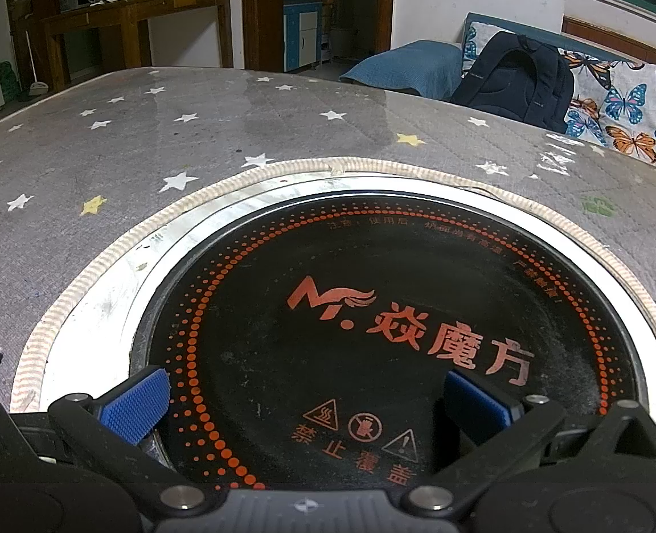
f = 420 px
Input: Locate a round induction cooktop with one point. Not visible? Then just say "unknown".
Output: column 420, row 287
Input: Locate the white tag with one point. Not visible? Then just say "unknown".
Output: unknown
